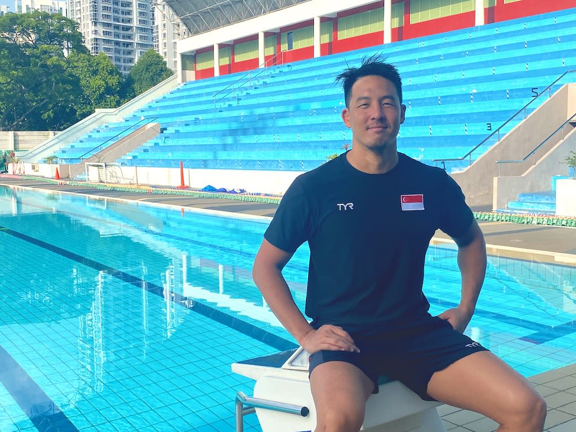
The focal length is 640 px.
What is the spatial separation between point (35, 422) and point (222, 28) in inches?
1281

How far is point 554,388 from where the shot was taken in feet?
11.4

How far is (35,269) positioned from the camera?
338 inches

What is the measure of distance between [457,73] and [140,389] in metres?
16.5

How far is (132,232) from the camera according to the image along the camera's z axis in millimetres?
11512

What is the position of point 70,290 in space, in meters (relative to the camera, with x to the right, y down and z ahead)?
(-2.46, 0.84, 7.30)

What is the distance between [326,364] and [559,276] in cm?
570

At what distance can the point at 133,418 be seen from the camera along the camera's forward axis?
12.3 feet

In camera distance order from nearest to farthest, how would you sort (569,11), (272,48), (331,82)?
(569,11)
(331,82)
(272,48)

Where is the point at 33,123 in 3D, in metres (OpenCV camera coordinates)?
(-18.41, -6.65, 46.44)

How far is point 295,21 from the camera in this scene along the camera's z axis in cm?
2898

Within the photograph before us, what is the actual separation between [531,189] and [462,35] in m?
11.0

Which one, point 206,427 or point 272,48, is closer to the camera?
point 206,427

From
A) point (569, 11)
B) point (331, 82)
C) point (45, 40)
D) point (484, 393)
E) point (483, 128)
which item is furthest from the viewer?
point (45, 40)

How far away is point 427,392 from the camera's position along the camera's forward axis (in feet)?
7.06

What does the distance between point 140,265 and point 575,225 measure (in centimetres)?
657

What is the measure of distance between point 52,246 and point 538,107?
9.84 m

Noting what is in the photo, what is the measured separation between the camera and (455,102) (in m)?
16.9

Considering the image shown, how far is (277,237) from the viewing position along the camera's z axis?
2.24m

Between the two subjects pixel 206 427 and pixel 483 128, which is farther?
pixel 483 128

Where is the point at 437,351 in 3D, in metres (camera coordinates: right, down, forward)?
(0.50, 0.46, 2.16)

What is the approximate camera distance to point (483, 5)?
22.0 metres

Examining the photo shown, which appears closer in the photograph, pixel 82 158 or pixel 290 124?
pixel 290 124
